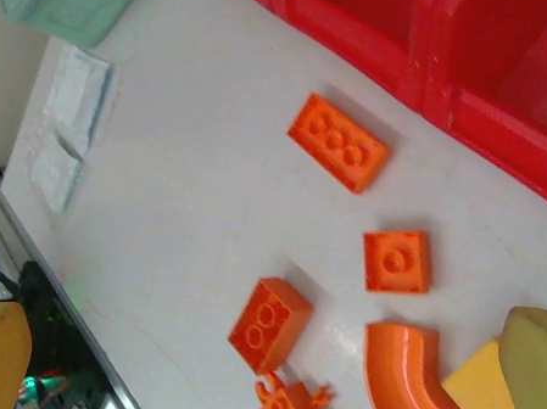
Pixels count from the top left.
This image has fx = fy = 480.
<question>Alignment to the yellow block @ 475,385, two components please: lateral and vertical. Measure in cm. Roughly is fine.</question>
<answer>9 to the right, 10 down</answer>
<question>How far apart sideways are the gripper tips and the orange brick @ 340,145, and in what direction in cm? Roughly is fine.</question>
<answer>4 to the right</answer>
<question>Range to the yellow block @ 475,385 in cm? Roughly is fine. Leave out the unit.</question>
<answer>19</answer>
<question>Could you estimate how far the orange brick @ 340,145 is from the camera in cm? Roughly is fine. Leave out the unit.</question>
<answer>28</answer>
